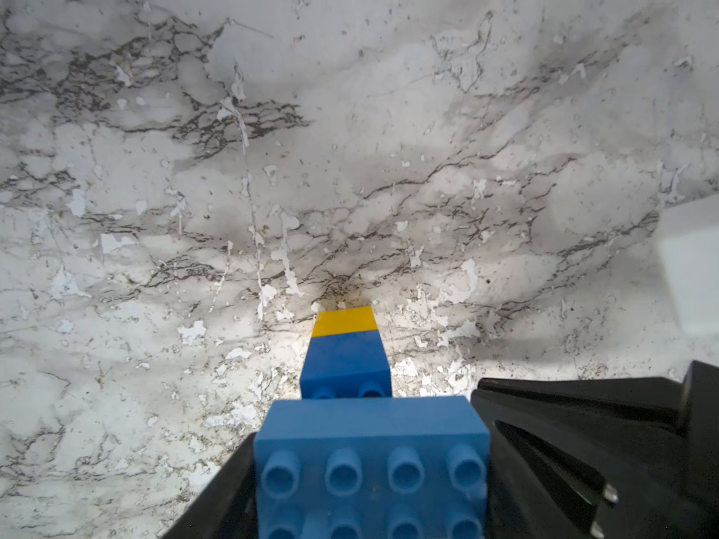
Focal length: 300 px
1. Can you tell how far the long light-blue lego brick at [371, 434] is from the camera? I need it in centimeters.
It's 8.0 centimeters away.
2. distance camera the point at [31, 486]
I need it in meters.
Its depth is about 0.186 meters.
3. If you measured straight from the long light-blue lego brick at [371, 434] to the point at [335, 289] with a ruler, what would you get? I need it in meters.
Close to 0.103 meters.
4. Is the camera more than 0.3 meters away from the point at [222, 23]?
No.
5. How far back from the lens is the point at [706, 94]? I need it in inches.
6.8 inches.
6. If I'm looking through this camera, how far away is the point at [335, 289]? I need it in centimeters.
Approximately 17.7 centimeters.
